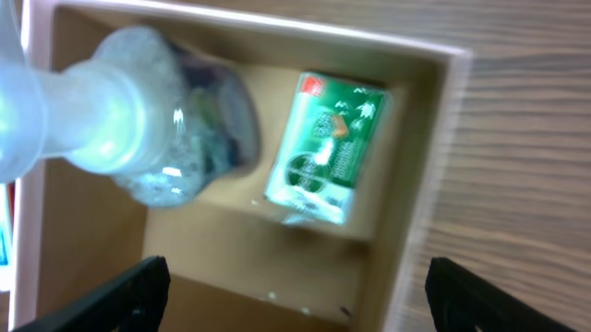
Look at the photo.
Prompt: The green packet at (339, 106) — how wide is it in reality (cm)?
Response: To fit around the green packet at (339, 106), the fingers should spread 5.2 cm.

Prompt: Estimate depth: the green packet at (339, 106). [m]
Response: Seen from the camera, the green packet at (339, 106) lies at a depth of 0.184 m.

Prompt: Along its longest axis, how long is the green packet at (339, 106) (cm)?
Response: The estimated length of the green packet at (339, 106) is 8.9 cm.

